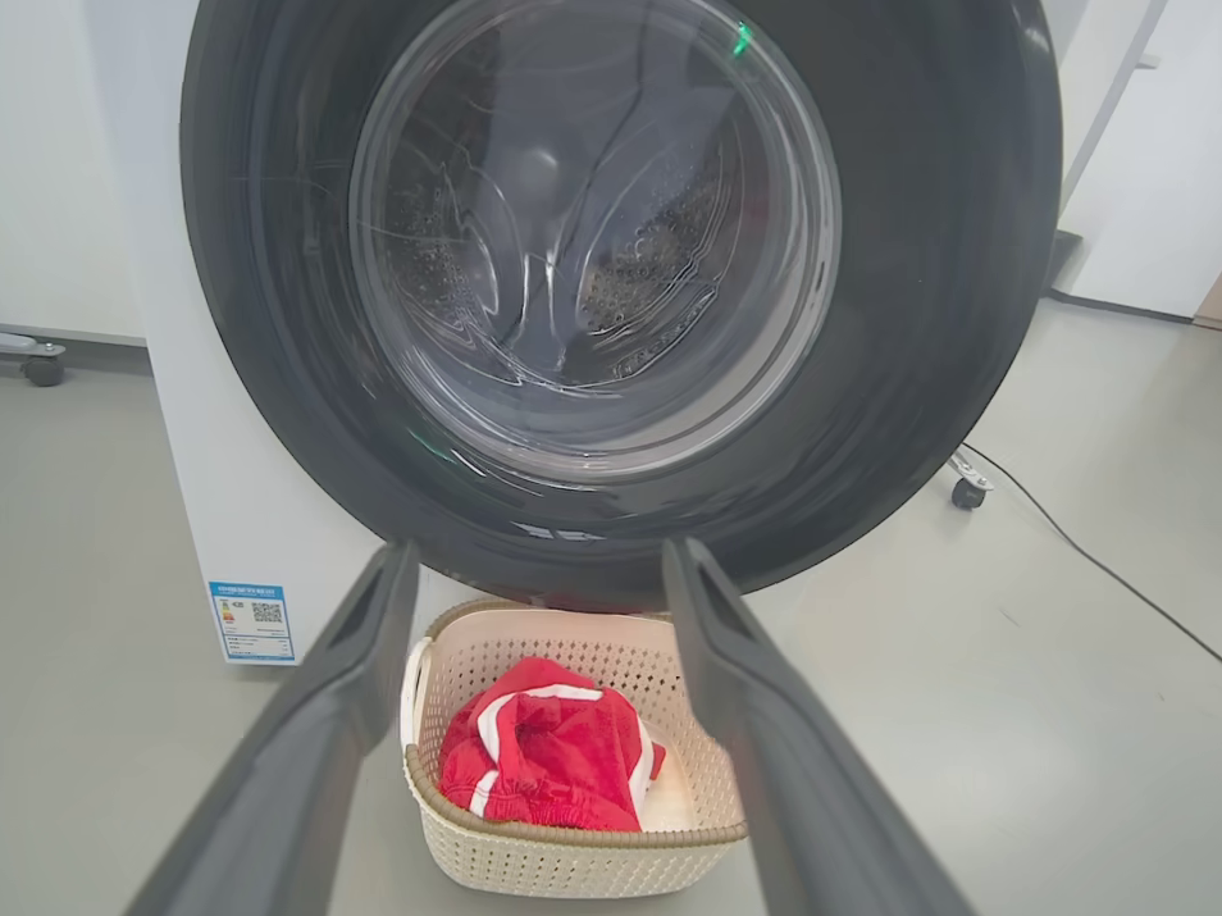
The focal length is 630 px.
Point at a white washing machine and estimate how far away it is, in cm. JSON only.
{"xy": [589, 258], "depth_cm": 45.0}
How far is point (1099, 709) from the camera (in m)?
0.741
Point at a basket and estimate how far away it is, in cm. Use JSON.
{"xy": [521, 860], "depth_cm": 39.0}
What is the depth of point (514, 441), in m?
0.478
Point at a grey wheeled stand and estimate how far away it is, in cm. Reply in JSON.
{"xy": [37, 367], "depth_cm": 101.0}
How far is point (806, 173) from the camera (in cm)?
38.8
